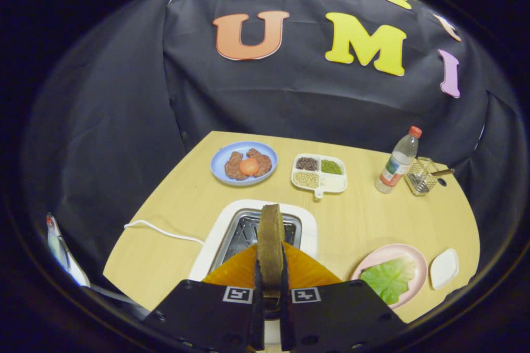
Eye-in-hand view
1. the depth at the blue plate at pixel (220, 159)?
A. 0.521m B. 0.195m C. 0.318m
A.
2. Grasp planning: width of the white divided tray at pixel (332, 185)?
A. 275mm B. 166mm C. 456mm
B.
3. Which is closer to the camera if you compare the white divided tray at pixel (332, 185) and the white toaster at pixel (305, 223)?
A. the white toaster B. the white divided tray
A.
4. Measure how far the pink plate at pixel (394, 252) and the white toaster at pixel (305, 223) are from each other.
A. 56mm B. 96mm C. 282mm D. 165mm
C.
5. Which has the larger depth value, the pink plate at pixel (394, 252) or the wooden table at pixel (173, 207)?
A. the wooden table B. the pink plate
A.
